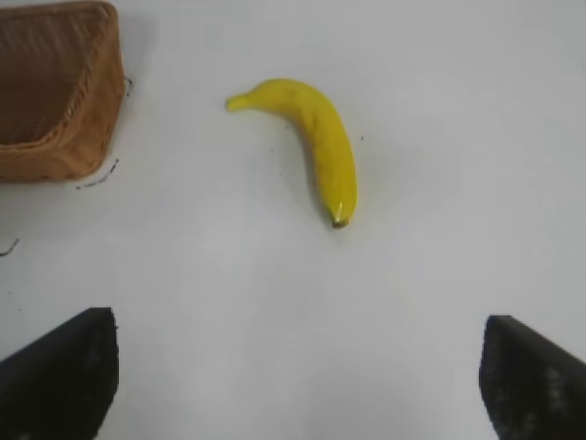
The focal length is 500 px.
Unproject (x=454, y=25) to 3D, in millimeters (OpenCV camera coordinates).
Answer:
(170, -205, 530)

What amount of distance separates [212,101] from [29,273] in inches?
9.01

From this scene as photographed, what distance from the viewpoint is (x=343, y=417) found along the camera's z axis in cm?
34.1

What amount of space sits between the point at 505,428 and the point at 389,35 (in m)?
0.490

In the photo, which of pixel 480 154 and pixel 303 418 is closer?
pixel 303 418

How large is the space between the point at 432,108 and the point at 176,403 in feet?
1.100

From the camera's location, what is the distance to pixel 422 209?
417 millimetres

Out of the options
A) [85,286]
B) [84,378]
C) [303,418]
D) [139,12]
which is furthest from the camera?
[139,12]

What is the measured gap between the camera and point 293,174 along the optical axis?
451 mm

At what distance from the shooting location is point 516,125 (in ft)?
1.482

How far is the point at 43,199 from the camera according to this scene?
1.524 ft

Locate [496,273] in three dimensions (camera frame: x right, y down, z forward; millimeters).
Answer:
(154, 40, 382)

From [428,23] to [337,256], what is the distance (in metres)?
0.294

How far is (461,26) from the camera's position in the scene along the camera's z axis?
0.528 metres

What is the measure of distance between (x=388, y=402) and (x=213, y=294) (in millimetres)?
152

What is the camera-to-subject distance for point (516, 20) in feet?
1.718

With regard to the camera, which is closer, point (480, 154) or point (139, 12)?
point (480, 154)

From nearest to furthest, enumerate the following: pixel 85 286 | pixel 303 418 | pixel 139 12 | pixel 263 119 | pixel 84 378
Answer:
pixel 84 378 < pixel 303 418 < pixel 85 286 < pixel 263 119 < pixel 139 12

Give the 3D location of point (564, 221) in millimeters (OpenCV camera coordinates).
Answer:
(214, 2, 397)

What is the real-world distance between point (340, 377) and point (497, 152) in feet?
0.782

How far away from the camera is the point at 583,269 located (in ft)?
1.231

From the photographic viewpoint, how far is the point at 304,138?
472mm

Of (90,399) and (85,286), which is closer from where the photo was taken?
(90,399)
